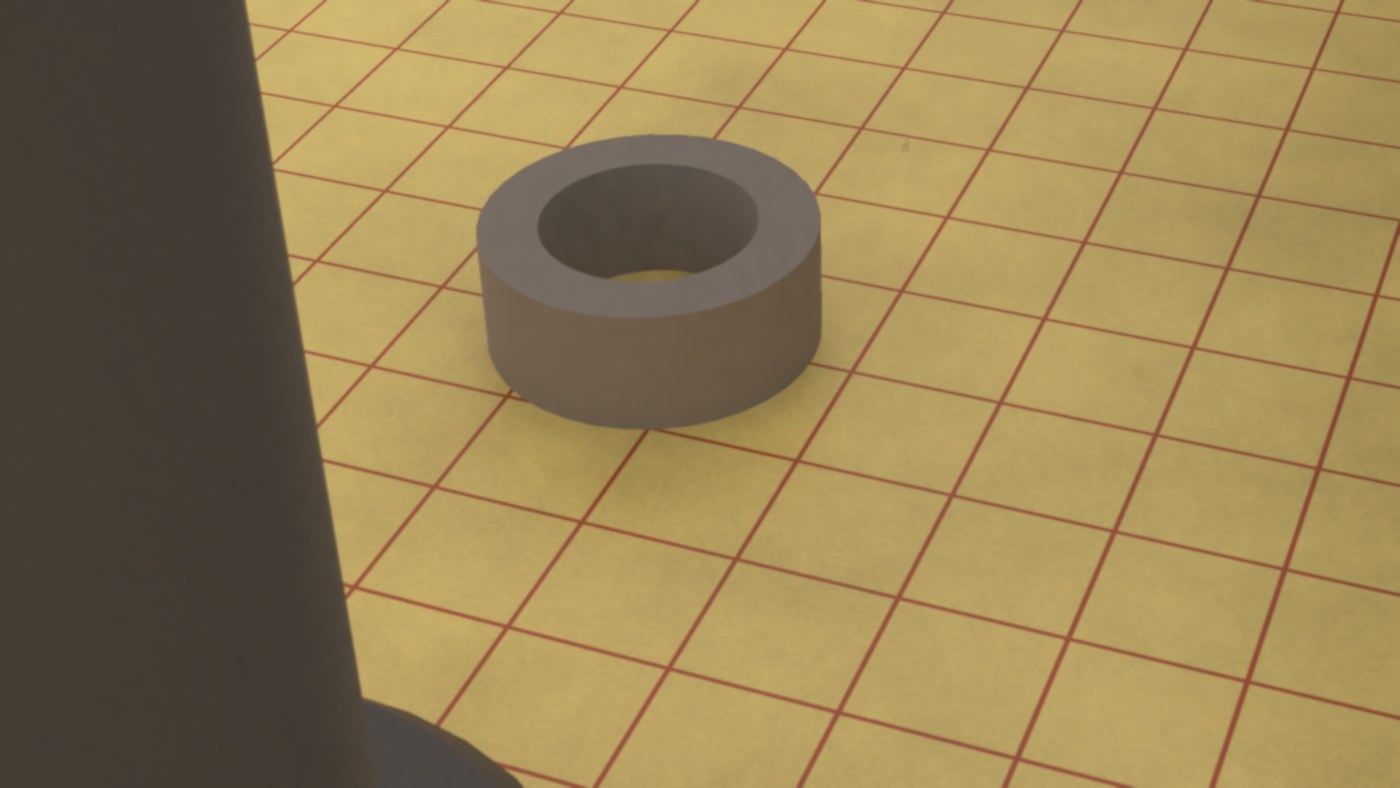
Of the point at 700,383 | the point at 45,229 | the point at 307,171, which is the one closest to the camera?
the point at 45,229

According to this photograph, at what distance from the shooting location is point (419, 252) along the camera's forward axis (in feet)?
1.22

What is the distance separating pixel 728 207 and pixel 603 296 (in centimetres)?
3.5

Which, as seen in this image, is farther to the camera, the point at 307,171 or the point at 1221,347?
the point at 307,171

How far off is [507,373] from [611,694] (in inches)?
2.64

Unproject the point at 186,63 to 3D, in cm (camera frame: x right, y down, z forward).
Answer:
(-3.2, -2.0, 14.6)

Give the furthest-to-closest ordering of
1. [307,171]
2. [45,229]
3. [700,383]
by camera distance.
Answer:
[307,171] > [700,383] > [45,229]

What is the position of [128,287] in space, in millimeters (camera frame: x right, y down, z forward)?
(-36, -7, 148)

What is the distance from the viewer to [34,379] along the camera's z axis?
146 millimetres

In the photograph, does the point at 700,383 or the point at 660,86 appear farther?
the point at 660,86

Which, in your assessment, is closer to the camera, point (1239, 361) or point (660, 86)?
point (1239, 361)

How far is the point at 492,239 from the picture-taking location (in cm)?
33.8

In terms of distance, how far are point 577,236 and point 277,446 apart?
0.19 meters

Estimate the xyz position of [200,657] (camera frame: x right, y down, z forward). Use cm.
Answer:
(-3.5, 1.8, 16.6)

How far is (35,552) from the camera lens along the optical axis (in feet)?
0.50

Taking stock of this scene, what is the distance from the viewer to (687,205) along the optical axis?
35.7 centimetres

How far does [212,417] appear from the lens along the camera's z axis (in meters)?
0.16

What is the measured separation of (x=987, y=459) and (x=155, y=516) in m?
0.18

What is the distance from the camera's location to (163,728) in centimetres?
16.6

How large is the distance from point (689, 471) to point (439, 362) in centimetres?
4.6

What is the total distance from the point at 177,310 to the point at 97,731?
31 millimetres

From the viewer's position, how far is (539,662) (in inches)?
11.56

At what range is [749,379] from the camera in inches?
13.06
